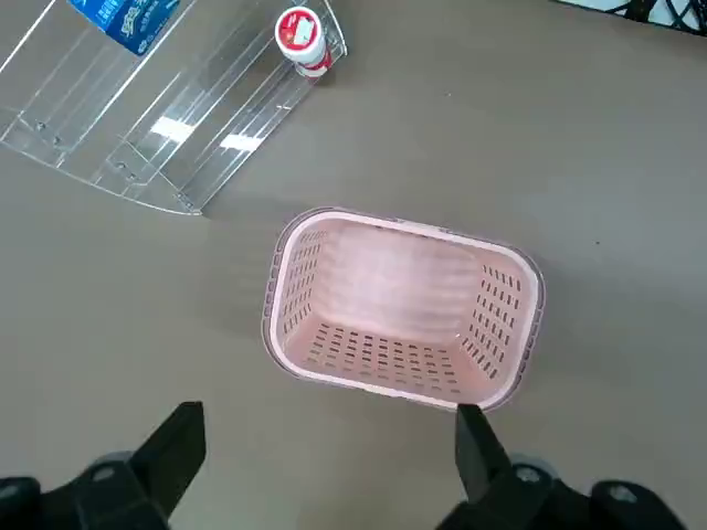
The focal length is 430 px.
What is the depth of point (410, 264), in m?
0.633
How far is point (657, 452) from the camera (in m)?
0.670
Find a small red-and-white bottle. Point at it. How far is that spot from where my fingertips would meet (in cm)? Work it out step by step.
Where the fingertips would meet: pixel (332, 410), depth ≈ 15.6 cm
Small red-and-white bottle: pixel (297, 39), depth ≈ 48.4 cm
Ahead = object depth − fingertip depth = 48.4 − 15.6 = 32.8 cm
Right of the fingertips ≈ -5.7 cm
Down from the fingertips ≈ -31.5 cm
Total distance = √(ahead² + right² + down²) = √(32.8² + (-5.7)² + (-31.5)²) = 45.8 cm
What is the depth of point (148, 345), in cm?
67.9
